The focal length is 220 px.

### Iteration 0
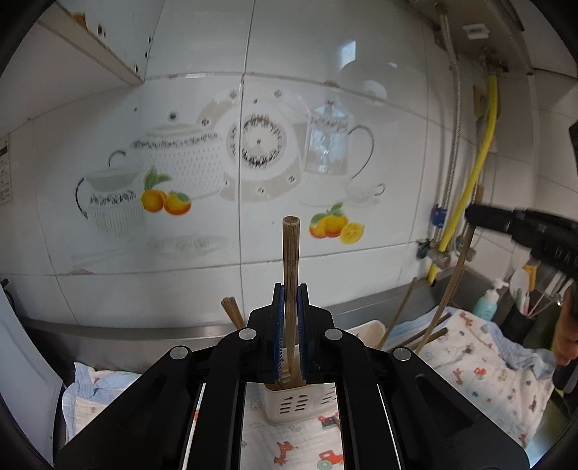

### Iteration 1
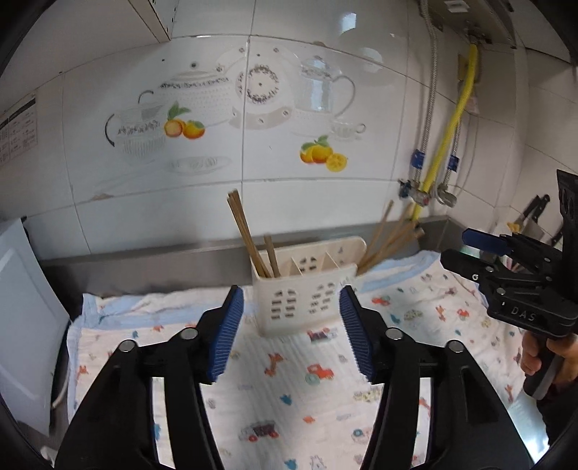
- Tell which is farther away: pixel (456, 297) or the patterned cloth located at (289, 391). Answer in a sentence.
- Given pixel (456, 297) and the patterned cloth located at (289, 391), the farther one from the lens is pixel (456, 297).
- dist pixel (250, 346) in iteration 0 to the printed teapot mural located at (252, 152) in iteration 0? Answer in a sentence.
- The segment joining pixel (250, 346) in iteration 0 and the printed teapot mural located at (252, 152) in iteration 0 has a length of 23.1 centimeters.
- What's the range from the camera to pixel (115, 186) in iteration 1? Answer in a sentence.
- Looking through the camera, pixel (115, 186) in iteration 1 is about 27.9 centimeters away.
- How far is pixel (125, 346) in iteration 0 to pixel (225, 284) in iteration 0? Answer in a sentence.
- Going straight from pixel (125, 346) in iteration 0 to pixel (225, 284) in iteration 0 covers 21.8 centimeters.
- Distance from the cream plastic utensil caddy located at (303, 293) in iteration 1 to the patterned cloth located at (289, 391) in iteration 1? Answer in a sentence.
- The estimated distance from the cream plastic utensil caddy located at (303, 293) in iteration 1 to the patterned cloth located at (289, 391) in iteration 1 is 15.4 centimeters.
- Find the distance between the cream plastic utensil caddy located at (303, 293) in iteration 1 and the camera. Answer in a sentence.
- As far as I can tell, the cream plastic utensil caddy located at (303, 293) in iteration 1 is 31.5 centimeters from the camera.
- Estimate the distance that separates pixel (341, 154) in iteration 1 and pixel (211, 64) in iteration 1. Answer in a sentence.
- The distance separating pixel (341, 154) in iteration 1 and pixel (211, 64) in iteration 1 is roughly 28.2 centimeters.
